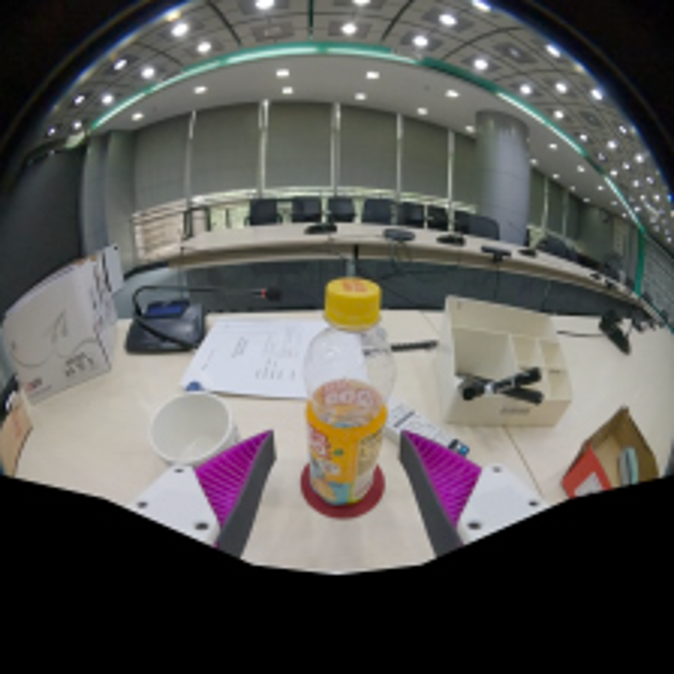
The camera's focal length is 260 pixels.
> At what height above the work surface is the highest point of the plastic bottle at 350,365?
It reaches 8.5 in.
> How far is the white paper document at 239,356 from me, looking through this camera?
I'd estimate 16.7 in.
